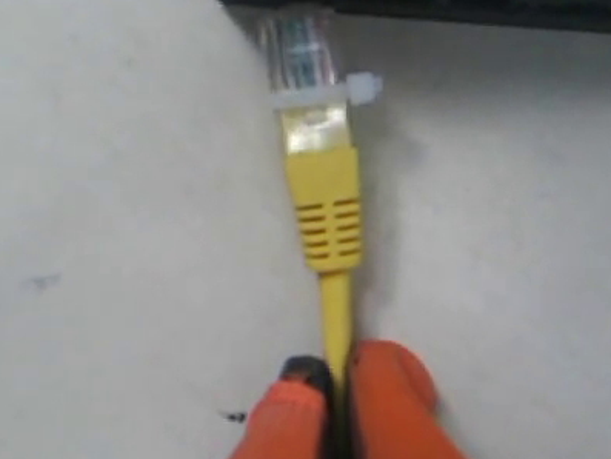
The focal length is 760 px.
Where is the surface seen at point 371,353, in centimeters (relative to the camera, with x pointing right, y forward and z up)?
(1.0, 11.6, -1.9)

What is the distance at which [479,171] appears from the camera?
0.13 m

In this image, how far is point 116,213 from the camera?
0.13m

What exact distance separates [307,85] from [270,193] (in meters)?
0.02

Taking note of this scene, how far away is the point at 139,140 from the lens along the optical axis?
4.97 inches

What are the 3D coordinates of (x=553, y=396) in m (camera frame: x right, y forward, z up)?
(0.043, 0.130, -0.029)

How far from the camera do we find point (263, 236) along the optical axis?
0.13m

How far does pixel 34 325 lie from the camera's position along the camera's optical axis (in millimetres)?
128

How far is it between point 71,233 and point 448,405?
0.07m

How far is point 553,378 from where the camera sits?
0.13 metres

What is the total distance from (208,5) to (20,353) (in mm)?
65

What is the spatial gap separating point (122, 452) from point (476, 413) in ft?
0.20

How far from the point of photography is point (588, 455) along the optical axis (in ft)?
0.43

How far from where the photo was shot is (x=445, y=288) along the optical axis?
0.422 ft

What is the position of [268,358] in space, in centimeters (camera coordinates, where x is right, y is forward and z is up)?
(-0.6, 12.9, -2.2)

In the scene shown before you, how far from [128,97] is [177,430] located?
0.06m

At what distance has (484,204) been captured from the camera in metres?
0.13

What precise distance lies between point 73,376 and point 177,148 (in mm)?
42
